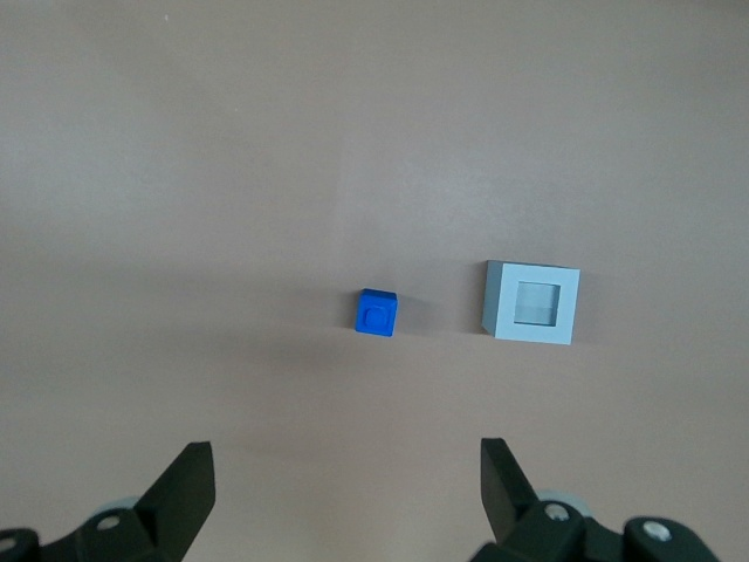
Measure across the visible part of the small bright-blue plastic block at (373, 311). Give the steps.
True size ≈ 4.5 cm
Endpoints: (358, 309), (395, 315)
Size in pixels = √((395 − 358)² + (315 − 309)²) = 37 px
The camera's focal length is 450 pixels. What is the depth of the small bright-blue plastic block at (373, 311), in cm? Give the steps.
Depth = focal length × true size / size in pixels = 450 × 4.5 / 37 = 54.7 cm
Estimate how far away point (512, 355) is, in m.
0.619
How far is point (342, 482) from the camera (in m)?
0.641
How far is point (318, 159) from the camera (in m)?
0.597
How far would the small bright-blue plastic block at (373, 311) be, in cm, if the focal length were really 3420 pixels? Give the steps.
Depth = focal length × true size / size in pixels = 3420 × 4.5 / 37 = 415.9 cm
